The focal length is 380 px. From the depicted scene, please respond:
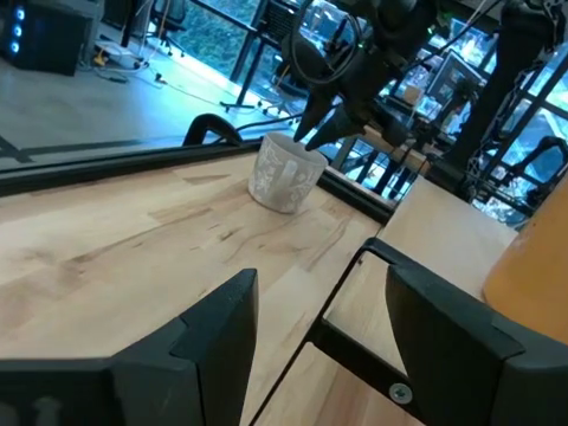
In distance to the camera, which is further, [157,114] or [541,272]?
[157,114]

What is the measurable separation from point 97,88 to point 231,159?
2.693 metres

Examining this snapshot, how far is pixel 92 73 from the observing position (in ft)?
10.089

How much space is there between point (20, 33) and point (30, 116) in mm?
745

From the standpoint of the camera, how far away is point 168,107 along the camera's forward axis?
10.624 feet

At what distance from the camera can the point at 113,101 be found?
2.773 meters

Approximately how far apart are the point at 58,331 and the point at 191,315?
0.224m

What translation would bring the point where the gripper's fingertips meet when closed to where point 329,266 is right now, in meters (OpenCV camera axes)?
(0.048, 0.049, 0.383)

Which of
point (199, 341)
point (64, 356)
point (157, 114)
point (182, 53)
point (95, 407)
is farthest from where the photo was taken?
point (182, 53)

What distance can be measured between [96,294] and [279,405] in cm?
16.0

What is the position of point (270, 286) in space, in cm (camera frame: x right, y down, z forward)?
(-1.4, 7.7, 39.9)

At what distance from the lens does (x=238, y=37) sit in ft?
13.418

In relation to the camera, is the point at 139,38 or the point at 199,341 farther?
the point at 139,38

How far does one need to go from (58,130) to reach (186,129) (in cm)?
103.2

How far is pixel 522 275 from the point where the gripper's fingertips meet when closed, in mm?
149

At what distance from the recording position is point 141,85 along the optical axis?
337.8 cm

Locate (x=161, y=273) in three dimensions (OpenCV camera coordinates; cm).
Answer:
(-10.9, 5.4, 34.1)

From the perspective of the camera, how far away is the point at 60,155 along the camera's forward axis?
185.1 centimetres

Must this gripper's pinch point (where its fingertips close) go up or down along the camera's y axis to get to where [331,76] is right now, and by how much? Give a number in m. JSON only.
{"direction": "up", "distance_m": 0.173}

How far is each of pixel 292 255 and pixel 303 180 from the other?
4.77 inches

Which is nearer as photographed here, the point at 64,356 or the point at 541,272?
the point at 541,272

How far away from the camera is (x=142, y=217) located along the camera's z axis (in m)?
0.401

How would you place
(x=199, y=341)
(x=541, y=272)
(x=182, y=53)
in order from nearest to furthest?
(x=199, y=341) → (x=541, y=272) → (x=182, y=53)

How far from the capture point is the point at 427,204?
37.3 centimetres

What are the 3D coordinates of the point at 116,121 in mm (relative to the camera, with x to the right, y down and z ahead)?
(-1094, -598, 2500)

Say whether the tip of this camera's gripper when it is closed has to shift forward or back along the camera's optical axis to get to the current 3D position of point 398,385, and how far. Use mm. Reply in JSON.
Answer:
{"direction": "forward", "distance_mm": 24}

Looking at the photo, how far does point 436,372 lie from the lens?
0.077 metres
